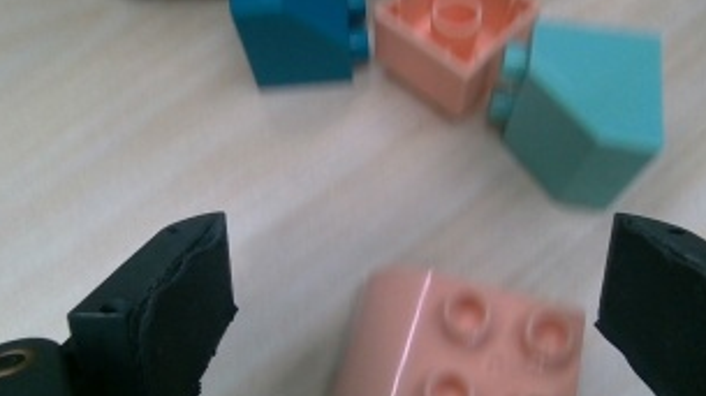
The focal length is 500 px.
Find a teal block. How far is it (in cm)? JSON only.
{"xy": [582, 135], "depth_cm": 10.9}
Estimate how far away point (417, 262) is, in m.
0.129
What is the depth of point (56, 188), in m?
0.143
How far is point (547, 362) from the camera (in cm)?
10.2
